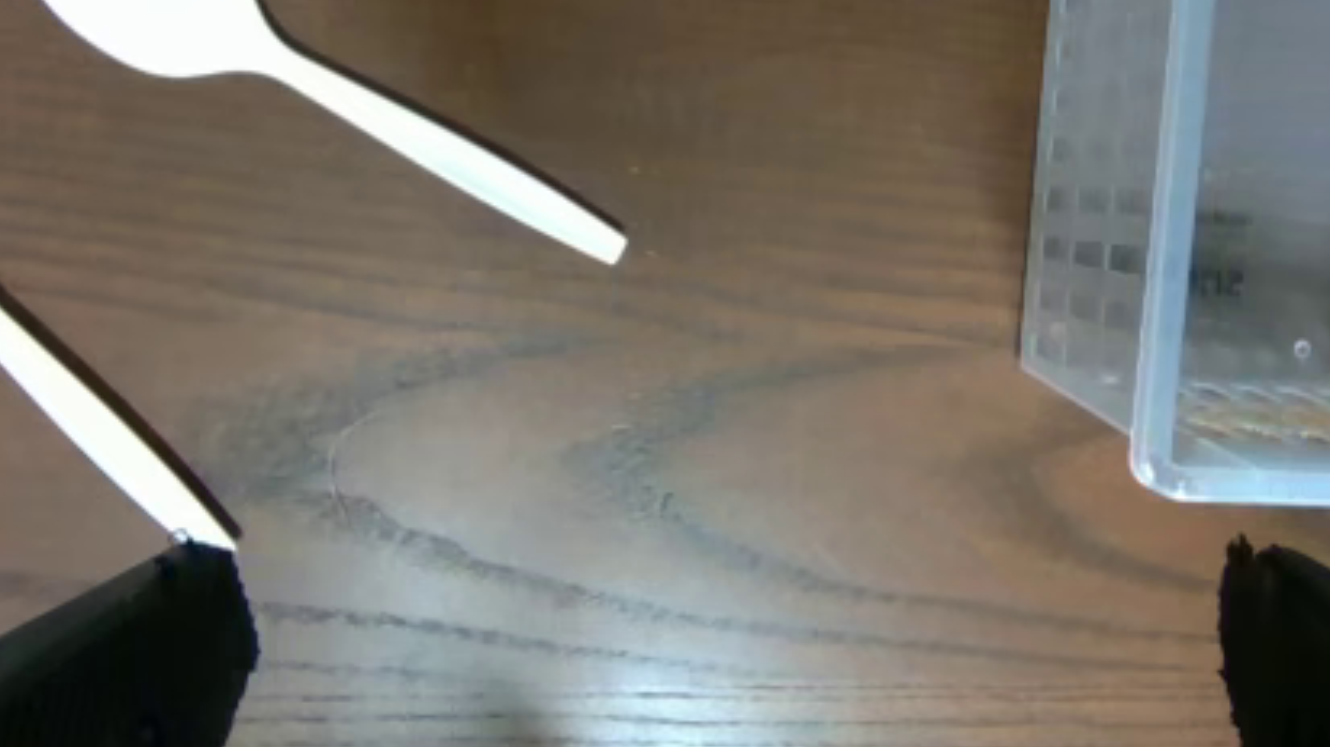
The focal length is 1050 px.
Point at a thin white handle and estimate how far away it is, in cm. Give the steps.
Location: (410, 133)
Endpoints: (282, 63), (620, 251)
Size in pixels = √((620 - 282)² + (251 - 63)²) = 387 px
Actual size ≈ 9.8 cm
Depth = focal length · actual size / size in pixels = 1050 · 9.8 / 387 = 26.6 cm
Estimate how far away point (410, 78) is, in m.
0.270
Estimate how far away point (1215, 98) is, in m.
0.305
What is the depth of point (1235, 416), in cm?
26.5
